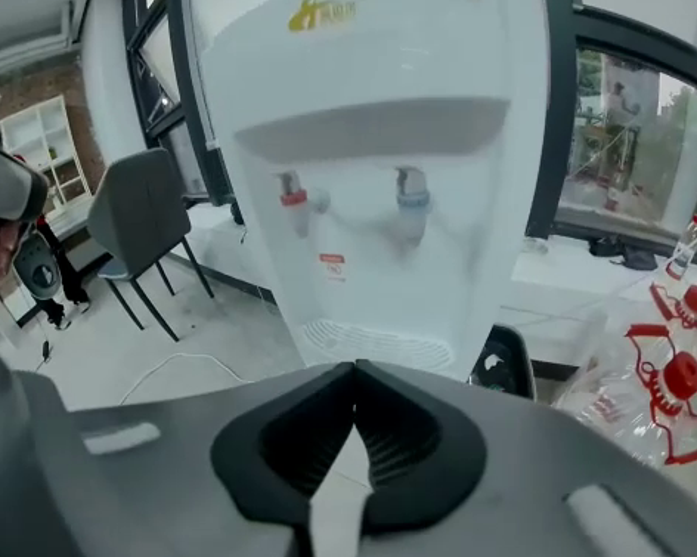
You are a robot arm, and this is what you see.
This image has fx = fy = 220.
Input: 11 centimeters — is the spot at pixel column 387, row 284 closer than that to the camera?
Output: no
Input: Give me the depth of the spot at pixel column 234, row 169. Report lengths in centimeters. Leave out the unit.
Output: 20.5
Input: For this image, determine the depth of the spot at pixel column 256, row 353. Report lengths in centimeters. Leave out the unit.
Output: 86.2
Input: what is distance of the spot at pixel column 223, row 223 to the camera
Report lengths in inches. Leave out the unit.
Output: 39.1
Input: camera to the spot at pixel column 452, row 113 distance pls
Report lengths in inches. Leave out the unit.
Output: 4.7
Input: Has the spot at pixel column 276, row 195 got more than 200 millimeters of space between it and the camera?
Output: yes
